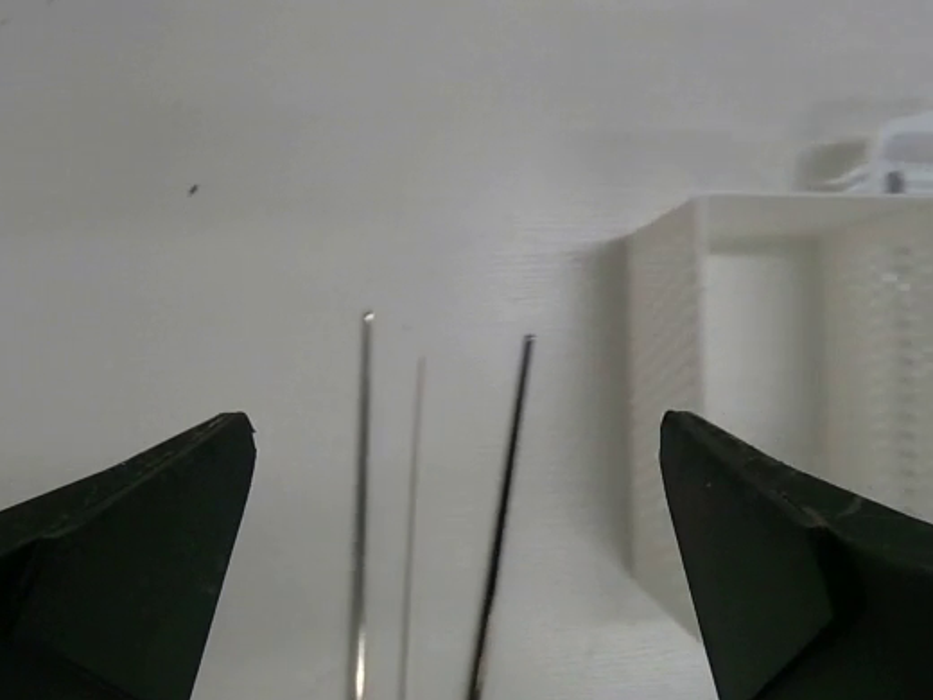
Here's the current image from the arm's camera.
**Given the gripper's current pointing direction, how far ahead of the fingertips is the pale stick at (x=411, y=541) (m)? Digits only.**
0.079

**Nearer to the end effector: the white square box at (x=668, y=393) or the grey stick at (x=361, y=523)?**
white square box

**Depth reading at the dark stick at (x=497, y=546) (m)? Digits only.**
0.387

**Would a move to the left bring the gripper in line with the pale stick at (x=411, y=541)?**
yes

**If the gripper were to line up with the dark stick at (x=497, y=546), would it shift left or right?**
right

